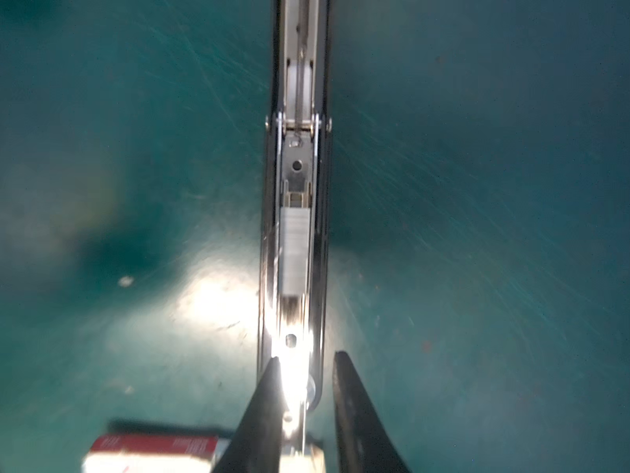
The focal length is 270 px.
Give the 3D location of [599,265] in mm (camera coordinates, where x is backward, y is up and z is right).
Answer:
(-147, -14, 149)

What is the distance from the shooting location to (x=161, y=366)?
5.94 inches

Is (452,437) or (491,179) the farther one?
(452,437)

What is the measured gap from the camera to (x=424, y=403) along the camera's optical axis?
16.3 centimetres

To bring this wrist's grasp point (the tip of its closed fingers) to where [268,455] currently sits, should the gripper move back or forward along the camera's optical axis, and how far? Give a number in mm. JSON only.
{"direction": "back", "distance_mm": 19}

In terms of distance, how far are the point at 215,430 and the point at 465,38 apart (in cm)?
23.4

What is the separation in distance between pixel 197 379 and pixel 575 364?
0.213 m

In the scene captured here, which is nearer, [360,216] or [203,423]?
[360,216]

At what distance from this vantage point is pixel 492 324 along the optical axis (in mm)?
153

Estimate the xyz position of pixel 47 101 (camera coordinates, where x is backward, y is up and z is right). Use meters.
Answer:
(-0.116, 0.060, -0.127)

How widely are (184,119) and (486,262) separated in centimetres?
16.7

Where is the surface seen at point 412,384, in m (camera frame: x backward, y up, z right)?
(-0.160, -0.078, 0.055)

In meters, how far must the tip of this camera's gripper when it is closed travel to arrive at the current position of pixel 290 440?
0.056

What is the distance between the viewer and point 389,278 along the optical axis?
0.144 m

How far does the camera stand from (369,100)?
12.2cm

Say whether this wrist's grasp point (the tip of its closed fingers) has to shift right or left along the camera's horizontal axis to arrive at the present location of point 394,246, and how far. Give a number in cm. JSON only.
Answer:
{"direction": "right", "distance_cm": 4.6}

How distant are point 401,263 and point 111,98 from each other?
0.529 feet

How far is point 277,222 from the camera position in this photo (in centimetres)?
11.3

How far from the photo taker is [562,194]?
137 mm

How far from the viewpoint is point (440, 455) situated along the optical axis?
171mm

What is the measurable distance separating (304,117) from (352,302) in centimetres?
9.2

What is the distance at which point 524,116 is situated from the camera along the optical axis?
0.418 feet

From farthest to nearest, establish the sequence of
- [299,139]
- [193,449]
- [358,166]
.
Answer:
[193,449], [358,166], [299,139]

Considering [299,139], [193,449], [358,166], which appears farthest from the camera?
[193,449]

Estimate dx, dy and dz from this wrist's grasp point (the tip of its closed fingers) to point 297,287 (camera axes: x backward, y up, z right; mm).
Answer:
(-20, 23, -3)

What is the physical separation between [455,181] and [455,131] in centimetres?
2.2

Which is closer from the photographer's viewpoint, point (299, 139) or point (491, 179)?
point (299, 139)
